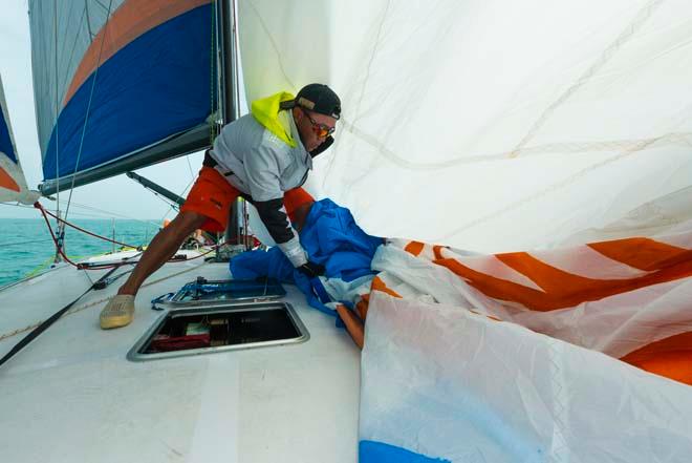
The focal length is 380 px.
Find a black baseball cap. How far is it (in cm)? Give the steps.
Location: (317, 100)
Endpoints: (283, 102), (340, 103)
Size in pixels = sqrt((340 - 283)^2 + (103 - 102)^2) = 57 px
Physical size: about 22.6 cm
Distance = focal length * physical size / size in pixels = 380 * 22.6 / 57 = 150.7 cm
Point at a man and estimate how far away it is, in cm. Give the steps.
Location: (253, 176)
Endpoints: (102, 328), (334, 95)
Size in pixels = sqrt((334 - 102)^2 + (328 - 95)^2) = 329 px
Physical size: about 140.6 cm
Distance = focal length * physical size / size in pixels = 380 * 140.6 / 329 = 162.4 cm
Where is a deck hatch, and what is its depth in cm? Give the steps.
Location: (220, 330)
Endpoints: (130, 351), (300, 321)
Size in pixels = sqrt((300 - 130)^2 + (351 - 321)^2) = 173 px
Physical size: about 66.3 cm
Distance = focal length * physical size / size in pixels = 380 * 66.3 / 173 = 145.6 cm
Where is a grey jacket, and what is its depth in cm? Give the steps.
Location: (265, 173)
Endpoints: (242, 117), (302, 264)
Size in pixels = sqrt((302 - 242)^2 + (264 - 117)^2) = 159 px
Physical size: about 67.7 cm
Distance = focal length * physical size / size in pixels = 380 * 67.7 / 159 = 161.8 cm
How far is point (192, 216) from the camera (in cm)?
164.6
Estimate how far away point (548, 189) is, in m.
1.03
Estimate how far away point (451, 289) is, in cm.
109.6
